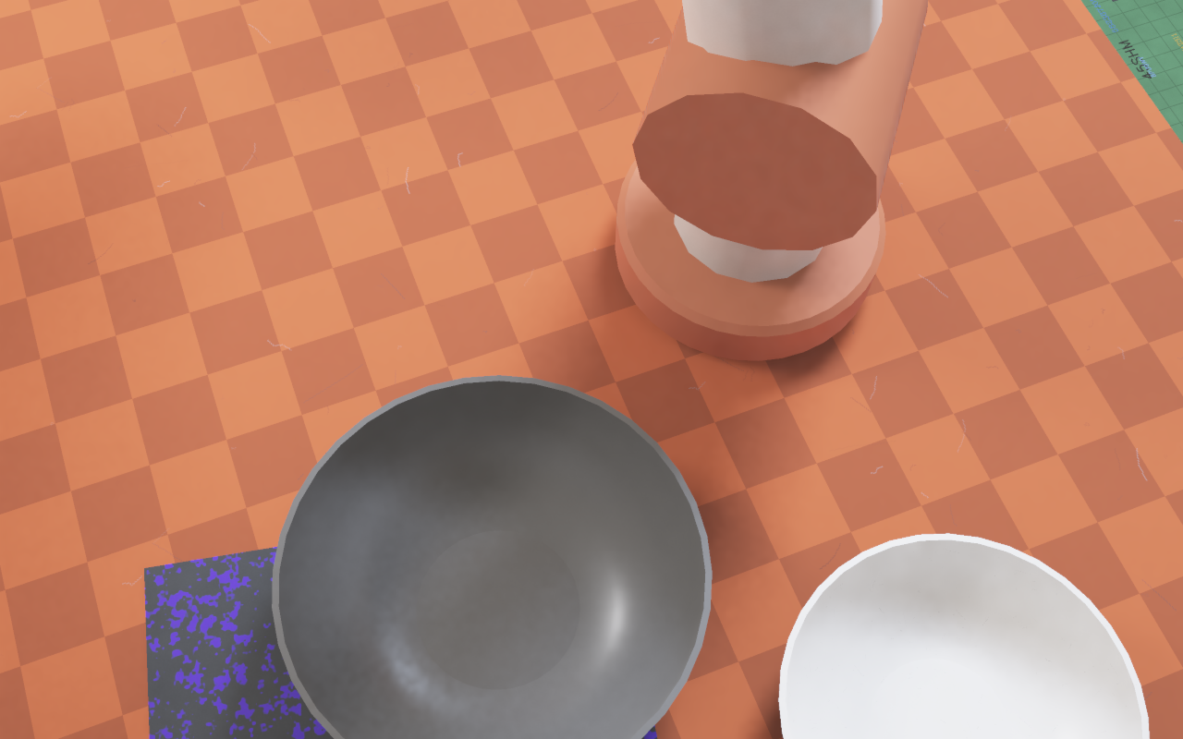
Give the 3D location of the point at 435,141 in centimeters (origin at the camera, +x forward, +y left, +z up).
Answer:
(76.6, 8.9, 13.1)

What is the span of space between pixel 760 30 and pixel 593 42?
0.291 meters

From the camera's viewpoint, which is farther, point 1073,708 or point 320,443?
point 320,443

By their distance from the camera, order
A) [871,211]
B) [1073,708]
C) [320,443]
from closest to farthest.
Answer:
[871,211]
[1073,708]
[320,443]

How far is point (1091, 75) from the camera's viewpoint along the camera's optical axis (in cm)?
79.8

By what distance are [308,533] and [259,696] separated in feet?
0.266

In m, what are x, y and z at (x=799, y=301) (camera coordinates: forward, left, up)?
(0.683, -0.107, 0.035)

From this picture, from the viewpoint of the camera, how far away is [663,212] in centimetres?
70.6

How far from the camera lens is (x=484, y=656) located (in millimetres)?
628

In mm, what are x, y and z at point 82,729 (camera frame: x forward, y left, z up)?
(614, 234, -166)

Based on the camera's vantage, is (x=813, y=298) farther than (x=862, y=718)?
Yes

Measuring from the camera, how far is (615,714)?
1.962ft

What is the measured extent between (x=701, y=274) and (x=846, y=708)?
22.6cm

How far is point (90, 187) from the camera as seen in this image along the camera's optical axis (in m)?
0.747

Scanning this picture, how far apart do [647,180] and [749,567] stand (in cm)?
19.7

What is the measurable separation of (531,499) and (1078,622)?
0.861ft

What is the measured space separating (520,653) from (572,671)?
0.026 m

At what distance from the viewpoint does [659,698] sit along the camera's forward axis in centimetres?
58.2

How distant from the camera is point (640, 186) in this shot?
2.340ft

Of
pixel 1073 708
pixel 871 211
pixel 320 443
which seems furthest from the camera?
pixel 320 443

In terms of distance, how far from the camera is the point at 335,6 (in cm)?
81.0

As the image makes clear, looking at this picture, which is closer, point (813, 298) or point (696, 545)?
point (696, 545)

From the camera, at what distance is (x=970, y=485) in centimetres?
67.8
